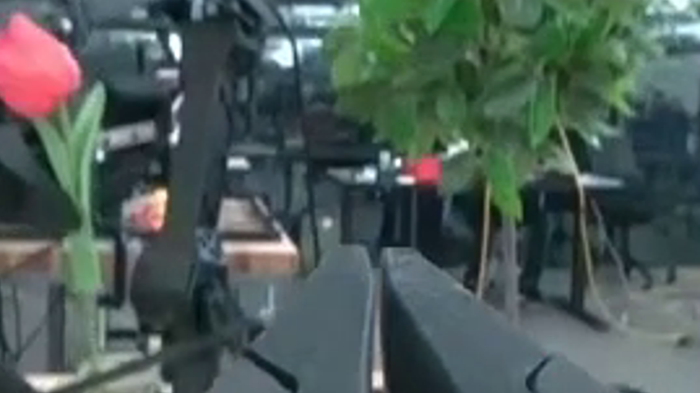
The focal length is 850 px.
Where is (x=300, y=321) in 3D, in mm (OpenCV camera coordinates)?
(-5, 12, 84)

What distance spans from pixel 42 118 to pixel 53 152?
0.065ft

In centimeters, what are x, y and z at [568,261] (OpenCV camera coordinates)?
(131.2, 38.4, 521.9)

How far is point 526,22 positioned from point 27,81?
288mm

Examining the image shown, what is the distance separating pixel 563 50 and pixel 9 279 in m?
1.441

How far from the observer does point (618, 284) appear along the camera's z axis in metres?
5.177

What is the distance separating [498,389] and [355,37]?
1.686ft

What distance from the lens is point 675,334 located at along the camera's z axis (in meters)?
4.440

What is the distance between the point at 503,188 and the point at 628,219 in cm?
494.1

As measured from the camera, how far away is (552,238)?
17.090ft

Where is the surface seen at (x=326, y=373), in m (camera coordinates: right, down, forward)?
(-0.002, 0.015, 0.073)

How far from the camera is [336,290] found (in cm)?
9.2

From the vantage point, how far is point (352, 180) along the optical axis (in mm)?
4691

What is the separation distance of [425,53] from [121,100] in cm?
20.3

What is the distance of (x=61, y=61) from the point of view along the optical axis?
0.471 metres

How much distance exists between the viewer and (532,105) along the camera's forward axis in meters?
0.513

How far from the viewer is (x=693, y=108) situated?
207.16 inches

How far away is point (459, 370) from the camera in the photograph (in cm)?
7.3
